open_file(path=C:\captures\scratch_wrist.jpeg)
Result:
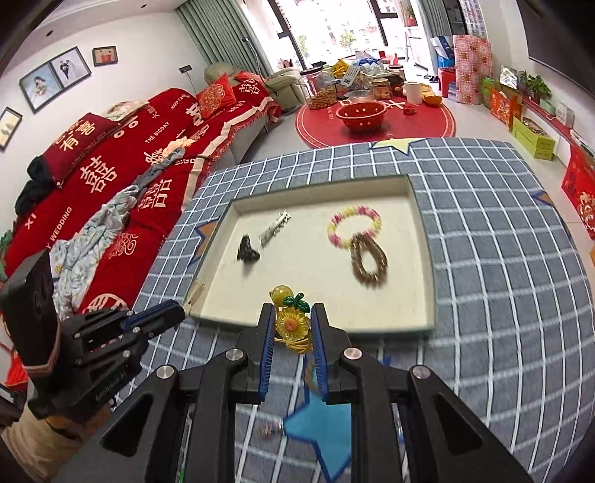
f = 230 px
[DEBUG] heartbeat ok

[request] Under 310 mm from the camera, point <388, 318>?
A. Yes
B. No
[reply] A. Yes
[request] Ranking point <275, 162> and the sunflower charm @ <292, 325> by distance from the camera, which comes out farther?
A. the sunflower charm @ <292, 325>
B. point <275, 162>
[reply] B. point <275, 162>
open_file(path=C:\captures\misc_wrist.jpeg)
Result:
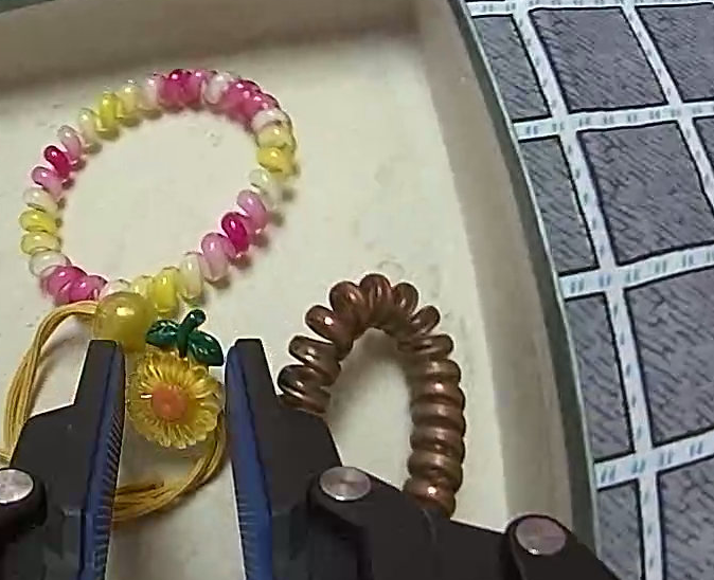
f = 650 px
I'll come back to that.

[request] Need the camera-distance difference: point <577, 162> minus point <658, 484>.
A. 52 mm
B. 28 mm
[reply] B. 28 mm
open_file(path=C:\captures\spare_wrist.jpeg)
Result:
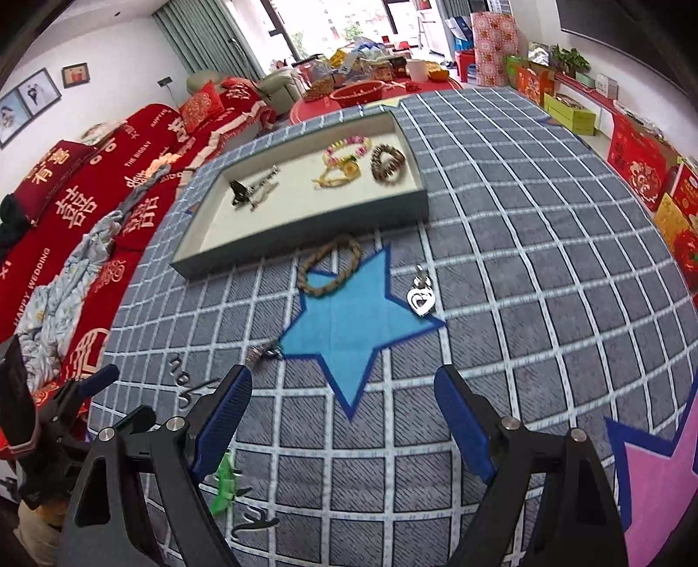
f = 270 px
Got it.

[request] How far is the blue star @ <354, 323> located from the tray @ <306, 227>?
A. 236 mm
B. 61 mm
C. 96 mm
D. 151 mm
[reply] C. 96 mm
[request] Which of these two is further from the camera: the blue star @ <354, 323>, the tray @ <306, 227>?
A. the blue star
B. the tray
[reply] B. the tray
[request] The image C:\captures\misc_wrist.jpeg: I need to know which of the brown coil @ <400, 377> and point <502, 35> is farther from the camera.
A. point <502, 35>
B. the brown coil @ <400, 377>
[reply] A. point <502, 35>
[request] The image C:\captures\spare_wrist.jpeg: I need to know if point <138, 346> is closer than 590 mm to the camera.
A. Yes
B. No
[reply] A. Yes
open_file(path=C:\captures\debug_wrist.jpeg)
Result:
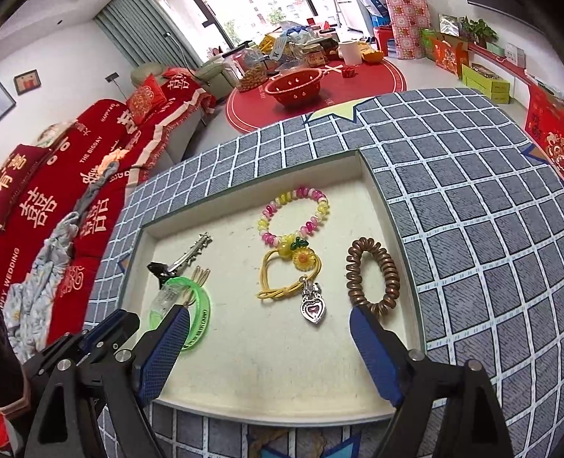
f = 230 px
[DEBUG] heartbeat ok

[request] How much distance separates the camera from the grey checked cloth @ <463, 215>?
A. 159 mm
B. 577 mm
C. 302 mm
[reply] A. 159 mm
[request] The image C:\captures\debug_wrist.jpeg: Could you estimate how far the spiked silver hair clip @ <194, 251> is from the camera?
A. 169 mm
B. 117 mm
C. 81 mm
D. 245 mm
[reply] D. 245 mm
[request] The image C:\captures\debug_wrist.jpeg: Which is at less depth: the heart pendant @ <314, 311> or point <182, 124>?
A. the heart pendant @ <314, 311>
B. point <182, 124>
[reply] A. the heart pendant @ <314, 311>
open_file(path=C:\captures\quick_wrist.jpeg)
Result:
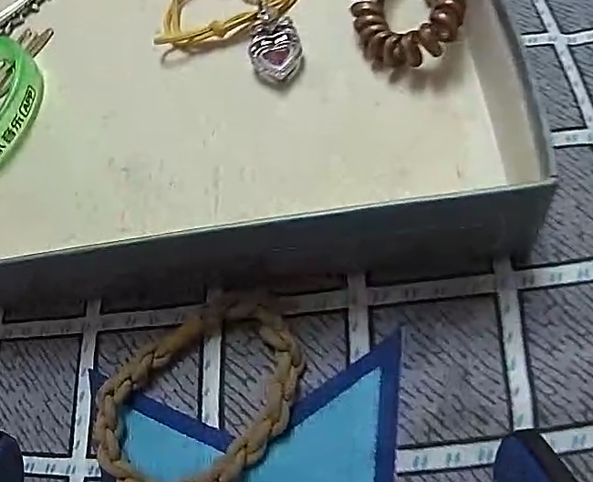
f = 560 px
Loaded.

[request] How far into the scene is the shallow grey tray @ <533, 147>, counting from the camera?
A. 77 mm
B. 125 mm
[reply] B. 125 mm
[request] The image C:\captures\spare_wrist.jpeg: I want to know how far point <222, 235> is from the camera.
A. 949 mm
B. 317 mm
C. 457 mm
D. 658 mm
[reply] B. 317 mm
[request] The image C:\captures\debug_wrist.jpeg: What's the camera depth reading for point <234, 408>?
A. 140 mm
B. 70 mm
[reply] A. 140 mm
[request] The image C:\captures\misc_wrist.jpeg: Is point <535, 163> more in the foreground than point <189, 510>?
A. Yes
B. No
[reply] B. No
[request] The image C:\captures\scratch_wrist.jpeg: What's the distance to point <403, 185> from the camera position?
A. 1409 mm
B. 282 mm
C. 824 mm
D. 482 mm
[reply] B. 282 mm
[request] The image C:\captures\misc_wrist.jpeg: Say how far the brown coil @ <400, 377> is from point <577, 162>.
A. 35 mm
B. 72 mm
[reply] B. 72 mm
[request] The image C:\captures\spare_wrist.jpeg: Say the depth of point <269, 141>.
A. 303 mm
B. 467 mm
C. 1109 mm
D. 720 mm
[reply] B. 467 mm
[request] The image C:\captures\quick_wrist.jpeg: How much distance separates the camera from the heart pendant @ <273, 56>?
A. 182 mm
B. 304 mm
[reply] A. 182 mm
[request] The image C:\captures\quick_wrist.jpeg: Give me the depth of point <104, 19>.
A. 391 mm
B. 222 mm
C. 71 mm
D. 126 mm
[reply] B. 222 mm
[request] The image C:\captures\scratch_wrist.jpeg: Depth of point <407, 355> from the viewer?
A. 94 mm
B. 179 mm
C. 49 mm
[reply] B. 179 mm
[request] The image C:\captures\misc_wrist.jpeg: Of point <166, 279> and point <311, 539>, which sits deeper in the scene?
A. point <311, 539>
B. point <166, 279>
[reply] B. point <166, 279>
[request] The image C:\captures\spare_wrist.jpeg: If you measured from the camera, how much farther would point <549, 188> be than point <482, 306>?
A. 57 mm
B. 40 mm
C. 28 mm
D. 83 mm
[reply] C. 28 mm
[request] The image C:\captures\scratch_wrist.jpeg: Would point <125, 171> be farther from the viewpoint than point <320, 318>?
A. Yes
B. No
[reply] A. Yes
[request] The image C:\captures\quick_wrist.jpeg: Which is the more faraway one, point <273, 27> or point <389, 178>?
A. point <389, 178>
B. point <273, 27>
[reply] B. point <273, 27>
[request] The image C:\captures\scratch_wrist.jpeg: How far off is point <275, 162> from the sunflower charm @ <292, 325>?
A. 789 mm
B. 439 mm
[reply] B. 439 mm
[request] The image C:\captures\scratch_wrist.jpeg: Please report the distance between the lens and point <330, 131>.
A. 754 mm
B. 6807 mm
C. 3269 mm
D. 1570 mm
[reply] A. 754 mm
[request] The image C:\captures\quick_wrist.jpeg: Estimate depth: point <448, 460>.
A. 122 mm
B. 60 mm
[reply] A. 122 mm
